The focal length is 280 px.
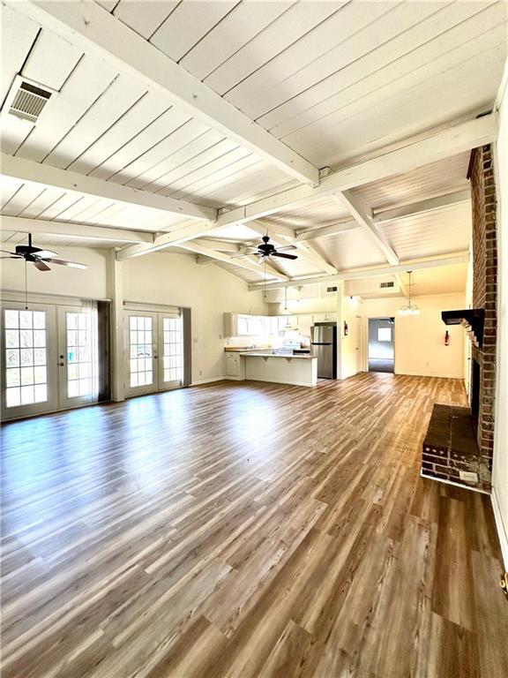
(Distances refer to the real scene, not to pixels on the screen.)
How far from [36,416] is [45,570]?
415 cm

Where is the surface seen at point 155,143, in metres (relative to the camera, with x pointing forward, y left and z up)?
(2.46, 0.86, 1.71)

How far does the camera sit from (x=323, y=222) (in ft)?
17.5

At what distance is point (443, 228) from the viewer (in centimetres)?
524

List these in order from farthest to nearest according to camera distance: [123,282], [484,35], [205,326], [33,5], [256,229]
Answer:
1. [205,326]
2. [123,282]
3. [256,229]
4. [484,35]
5. [33,5]

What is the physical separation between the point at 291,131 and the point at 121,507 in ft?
11.5

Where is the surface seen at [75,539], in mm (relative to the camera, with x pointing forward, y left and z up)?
(2006, 1275, -1432)

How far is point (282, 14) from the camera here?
4.79 ft

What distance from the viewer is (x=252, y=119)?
221 cm

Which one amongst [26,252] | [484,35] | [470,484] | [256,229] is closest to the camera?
[484,35]

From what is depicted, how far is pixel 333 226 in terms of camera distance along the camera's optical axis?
5270 mm

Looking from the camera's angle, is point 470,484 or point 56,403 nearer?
point 470,484

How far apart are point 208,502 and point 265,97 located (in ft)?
10.5

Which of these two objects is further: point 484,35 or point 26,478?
point 26,478

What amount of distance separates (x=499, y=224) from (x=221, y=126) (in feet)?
7.59

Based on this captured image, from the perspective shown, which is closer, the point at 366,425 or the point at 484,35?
the point at 484,35

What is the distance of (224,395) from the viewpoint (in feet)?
21.7

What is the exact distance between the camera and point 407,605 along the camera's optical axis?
4.85ft

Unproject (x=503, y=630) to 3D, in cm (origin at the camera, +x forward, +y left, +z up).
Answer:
(135, -120, -140)

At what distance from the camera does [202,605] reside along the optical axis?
4.91 feet

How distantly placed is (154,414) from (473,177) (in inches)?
227

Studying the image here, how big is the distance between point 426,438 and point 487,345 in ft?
3.82

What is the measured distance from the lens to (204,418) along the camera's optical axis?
16.0 ft
